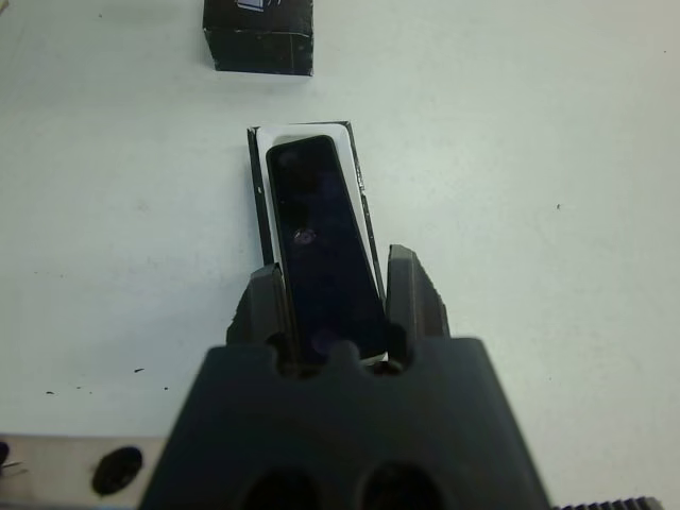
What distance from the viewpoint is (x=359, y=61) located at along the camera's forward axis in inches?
7.50

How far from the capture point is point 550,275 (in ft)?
0.586

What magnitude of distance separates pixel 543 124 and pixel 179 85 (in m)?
0.220

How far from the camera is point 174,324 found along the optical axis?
14.4 centimetres

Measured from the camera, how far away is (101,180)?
0.502ft

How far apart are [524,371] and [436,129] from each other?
145 millimetres

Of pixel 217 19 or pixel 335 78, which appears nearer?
pixel 217 19

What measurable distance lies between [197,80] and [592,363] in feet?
0.873

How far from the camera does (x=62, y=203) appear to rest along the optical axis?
0.148 metres

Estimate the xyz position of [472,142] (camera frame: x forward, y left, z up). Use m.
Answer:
(0.190, -0.073, 0.078)

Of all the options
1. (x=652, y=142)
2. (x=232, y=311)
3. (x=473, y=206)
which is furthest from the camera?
(x=652, y=142)

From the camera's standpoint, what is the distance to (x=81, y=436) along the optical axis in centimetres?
12.8

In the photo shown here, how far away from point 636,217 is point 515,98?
109 mm

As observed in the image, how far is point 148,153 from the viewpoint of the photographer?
0.159 m

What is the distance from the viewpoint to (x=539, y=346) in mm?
168

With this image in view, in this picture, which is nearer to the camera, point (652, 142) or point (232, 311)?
point (232, 311)

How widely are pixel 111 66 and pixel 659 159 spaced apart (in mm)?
350

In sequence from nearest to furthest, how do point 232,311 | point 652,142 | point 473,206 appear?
point 232,311 < point 473,206 < point 652,142

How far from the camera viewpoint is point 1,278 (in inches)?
5.36

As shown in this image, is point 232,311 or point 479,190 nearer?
point 232,311

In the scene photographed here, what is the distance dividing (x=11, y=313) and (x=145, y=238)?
0.064 meters

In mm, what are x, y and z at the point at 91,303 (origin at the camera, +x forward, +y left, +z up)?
(140, 116, -14)

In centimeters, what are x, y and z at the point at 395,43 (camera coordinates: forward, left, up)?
(19.8, -2.8, 14.5)
